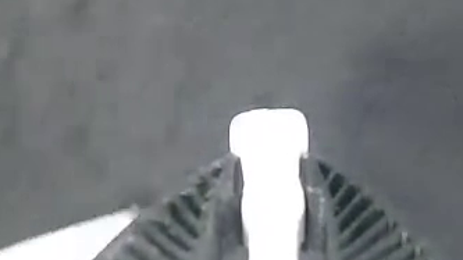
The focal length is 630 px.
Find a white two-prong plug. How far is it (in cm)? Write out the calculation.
Pixel: (270, 187)
Edges: (242, 219), (305, 219)
Span in pixels = 305 − 242 = 63 px
Actual span ≈ 1.2 cm
Distance = focal length × actual span / span in pixels = 630 × 1.2 / 63 = 12.0 cm
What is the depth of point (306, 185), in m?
0.124
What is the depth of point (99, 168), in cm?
16.8
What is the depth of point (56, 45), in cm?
16.7
